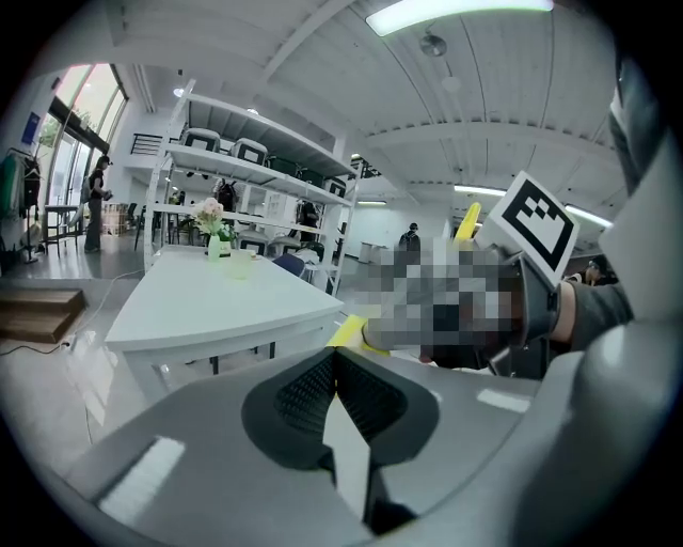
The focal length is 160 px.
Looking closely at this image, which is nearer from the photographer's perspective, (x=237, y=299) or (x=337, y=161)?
(x=237, y=299)

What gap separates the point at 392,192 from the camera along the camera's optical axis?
4.38m

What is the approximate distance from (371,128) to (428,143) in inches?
38.28

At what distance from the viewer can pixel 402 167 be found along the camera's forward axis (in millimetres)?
3071

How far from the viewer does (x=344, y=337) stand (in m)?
0.14

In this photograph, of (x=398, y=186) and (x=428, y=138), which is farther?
(x=398, y=186)

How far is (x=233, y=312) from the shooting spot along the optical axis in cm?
33.4

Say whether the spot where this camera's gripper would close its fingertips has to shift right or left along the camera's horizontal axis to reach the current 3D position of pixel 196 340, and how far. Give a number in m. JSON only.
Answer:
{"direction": "left", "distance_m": 0.276}

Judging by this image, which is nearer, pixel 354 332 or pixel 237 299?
pixel 354 332

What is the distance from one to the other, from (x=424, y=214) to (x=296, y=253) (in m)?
4.42

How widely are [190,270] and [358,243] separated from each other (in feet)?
16.88

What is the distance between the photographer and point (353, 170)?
1.76m

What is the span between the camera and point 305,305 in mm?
463

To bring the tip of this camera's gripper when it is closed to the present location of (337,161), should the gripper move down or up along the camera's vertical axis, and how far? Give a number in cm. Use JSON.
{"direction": "up", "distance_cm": 127.8}

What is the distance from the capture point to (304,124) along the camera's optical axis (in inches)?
103.71

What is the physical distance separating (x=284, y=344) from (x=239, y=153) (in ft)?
5.51

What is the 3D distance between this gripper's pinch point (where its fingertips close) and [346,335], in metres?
0.03

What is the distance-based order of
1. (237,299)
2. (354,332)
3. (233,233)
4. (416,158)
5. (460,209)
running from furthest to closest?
(460,209), (416,158), (233,233), (237,299), (354,332)

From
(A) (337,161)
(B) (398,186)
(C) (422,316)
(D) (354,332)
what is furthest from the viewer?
(B) (398,186)

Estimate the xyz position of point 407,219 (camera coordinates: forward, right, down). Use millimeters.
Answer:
(4688, 2169, -1662)

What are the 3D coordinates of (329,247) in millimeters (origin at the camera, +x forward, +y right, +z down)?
(2442, -137, -385)

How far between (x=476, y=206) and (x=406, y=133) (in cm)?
276.4

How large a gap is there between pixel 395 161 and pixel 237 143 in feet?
10.28

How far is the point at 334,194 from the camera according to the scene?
168.0 centimetres

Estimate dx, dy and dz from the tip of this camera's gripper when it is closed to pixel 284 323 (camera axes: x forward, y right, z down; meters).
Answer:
(0.265, -0.140, 0.072)

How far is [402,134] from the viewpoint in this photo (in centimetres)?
190.2

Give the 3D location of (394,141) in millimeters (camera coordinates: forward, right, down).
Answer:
(2051, 889, -2070)
